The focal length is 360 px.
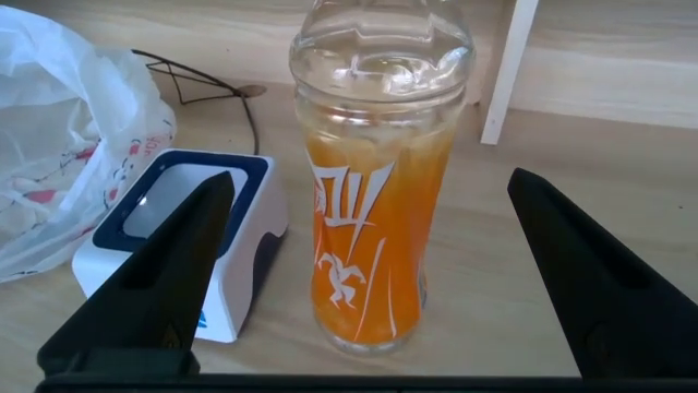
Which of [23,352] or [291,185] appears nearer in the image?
[23,352]

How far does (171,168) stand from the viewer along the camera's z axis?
256 millimetres

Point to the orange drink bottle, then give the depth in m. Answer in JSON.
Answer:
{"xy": [371, 251], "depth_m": 0.153}

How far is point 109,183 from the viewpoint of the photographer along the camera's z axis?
306 mm

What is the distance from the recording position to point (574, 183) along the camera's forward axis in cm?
33.8

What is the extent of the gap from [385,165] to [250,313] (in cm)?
16.5

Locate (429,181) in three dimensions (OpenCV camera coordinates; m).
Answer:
(0.031, -0.007, 0.136)

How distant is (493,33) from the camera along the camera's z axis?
0.423 metres

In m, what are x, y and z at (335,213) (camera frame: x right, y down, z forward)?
(-0.004, 0.006, 0.144)

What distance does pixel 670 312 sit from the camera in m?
0.069

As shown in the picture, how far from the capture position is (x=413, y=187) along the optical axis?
0.132 metres

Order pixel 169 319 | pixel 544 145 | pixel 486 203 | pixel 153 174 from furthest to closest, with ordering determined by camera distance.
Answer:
1. pixel 544 145
2. pixel 486 203
3. pixel 153 174
4. pixel 169 319

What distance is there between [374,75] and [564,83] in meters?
0.427

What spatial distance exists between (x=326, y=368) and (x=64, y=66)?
38.9 cm

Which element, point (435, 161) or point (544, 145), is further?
point (544, 145)

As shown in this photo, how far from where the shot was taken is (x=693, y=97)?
0.392 m

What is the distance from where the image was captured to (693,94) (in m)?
0.390

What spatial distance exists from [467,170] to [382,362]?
0.219 meters
